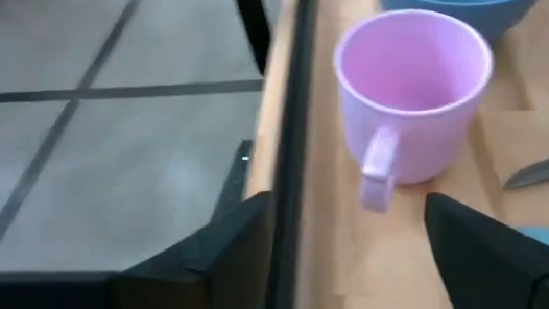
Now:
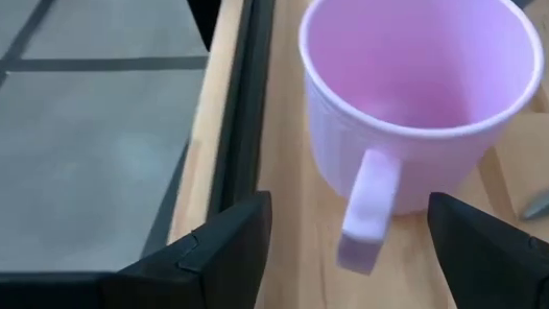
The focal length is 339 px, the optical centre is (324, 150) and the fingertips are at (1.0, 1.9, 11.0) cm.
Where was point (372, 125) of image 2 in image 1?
[381, 111]
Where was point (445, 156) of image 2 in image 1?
[429, 128]
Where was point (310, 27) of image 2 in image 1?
[343, 53]
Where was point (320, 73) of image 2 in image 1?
[350, 81]
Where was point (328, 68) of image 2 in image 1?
[357, 78]
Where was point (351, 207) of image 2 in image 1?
[368, 158]
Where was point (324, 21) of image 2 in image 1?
[353, 49]
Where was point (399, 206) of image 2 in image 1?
[405, 175]
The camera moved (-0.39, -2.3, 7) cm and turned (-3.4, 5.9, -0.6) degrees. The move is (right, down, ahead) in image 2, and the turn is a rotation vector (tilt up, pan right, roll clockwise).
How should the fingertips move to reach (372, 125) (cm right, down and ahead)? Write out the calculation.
Same point in image 1: (381, 111)
Lens distortion: small
Corrected for the turn = (381, 111) rotated by (3.4, -5.9, 0.6) degrees = (346, 91)
Disparity in y = 91 - 125 = -34 px
Pixels from centre = 91 - 150 = -59 px
Depth = (focal length * move down - pixels from centre * move ahead) / disparity = (339 * (-2.3) - (-59) * 7) / (-34) = (-779.7 - (-413)) / (-34) = -366.7 / (-34) = 10.8 cm
Right of the camera = (x - centre x) * depth / focal length = (372 - 324) * 10.8 / 339 = 1.5 cm
Down from the camera = (y - centre y) * depth / focal length = (125 - 150) * 10.8 / 339 = -0.8 cm
From the fingertips = (right, down, depth) - fingertips = (1.5, -0.8, 10.8) - (1.0, 1.9, 11.0) = (0.5, -2.7, -0.2) cm
Would the fingertips close on that exact spot? no
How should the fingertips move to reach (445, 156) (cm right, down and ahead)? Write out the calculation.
Same point in image 1: (429, 128)
Lens distortion: small
Corrected for the turn = (429, 128) rotated by (3.4, -5.9, 0.6) degrees = (393, 109)
Disparity in x = 393 - 445 = -52 px
Pixels from centre = 393 - 324 = 69 px
Depth = (focal length * move right - pixels from centre * move ahead) / disparity = (339 * (-0.39) - 69 * 7) / (-52) = (-132.21 - 483) / (-52) = -615.21 / (-52) = 11.8 cm
Right of the camera = (x - centre x) * depth / focal length = (445 - 324) * 11.8 / 339 = 4.2 cm
Down from the camera = (y - centre y) * depth / focal length = (156 - 150) * 11.8 / 339 = 0.2 cm
From the fingertips = (right, down, depth) - fingertips = (4.2, 0.2, 11.8) - (1.0, 1.9, 11.0) = (3.2, -1.7, 0.8) cm
Would the fingertips close on that exact spot? maybe
